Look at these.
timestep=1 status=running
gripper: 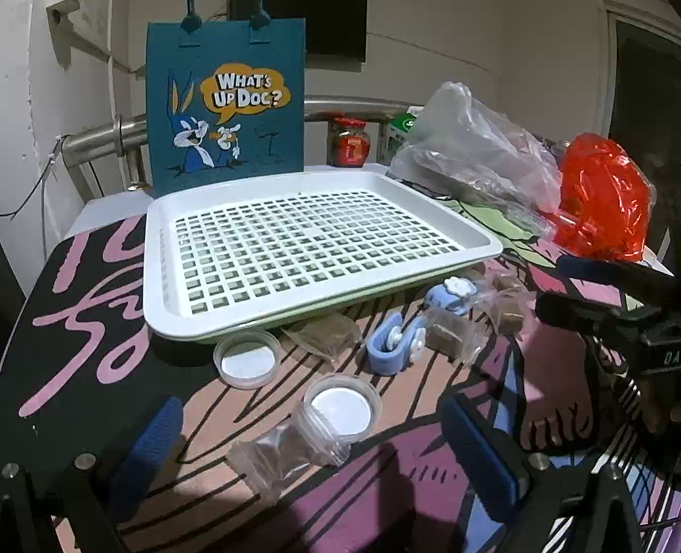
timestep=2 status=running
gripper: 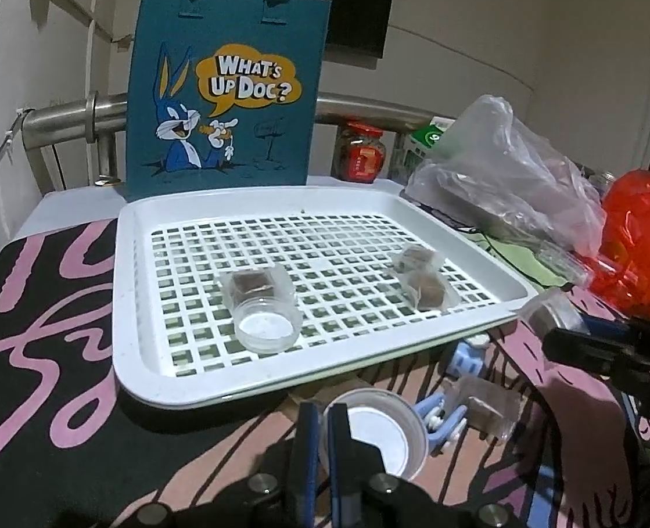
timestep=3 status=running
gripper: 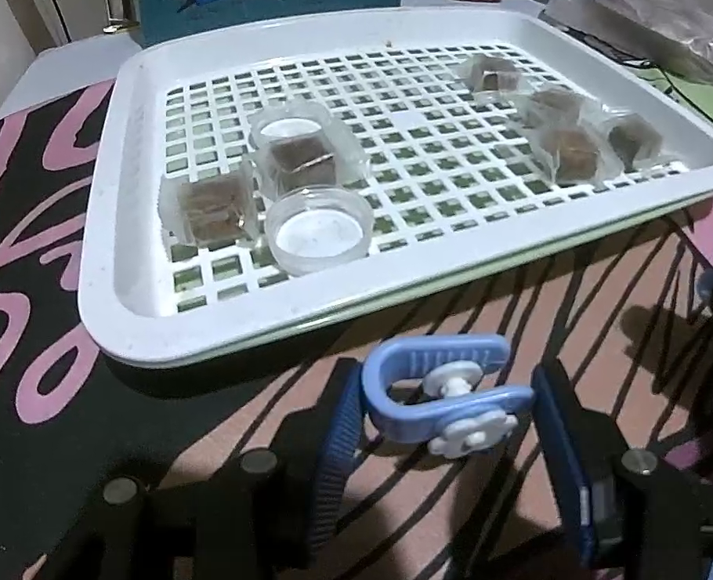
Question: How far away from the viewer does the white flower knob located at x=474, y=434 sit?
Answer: 4.4 inches

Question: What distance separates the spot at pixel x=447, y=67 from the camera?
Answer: 12.1 inches

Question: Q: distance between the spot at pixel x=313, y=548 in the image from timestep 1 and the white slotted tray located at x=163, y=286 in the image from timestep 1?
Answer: 7.2 inches

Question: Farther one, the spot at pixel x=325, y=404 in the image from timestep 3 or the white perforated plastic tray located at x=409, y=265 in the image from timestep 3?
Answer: The white perforated plastic tray located at x=409, y=265 in the image from timestep 3

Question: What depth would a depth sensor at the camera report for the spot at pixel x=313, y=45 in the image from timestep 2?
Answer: 17.5 inches

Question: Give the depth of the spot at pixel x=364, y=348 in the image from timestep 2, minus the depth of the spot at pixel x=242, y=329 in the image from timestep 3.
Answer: 1.8 inches

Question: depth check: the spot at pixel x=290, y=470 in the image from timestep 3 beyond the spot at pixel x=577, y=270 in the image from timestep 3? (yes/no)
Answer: No

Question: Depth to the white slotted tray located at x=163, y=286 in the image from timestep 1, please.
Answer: 7.4 inches

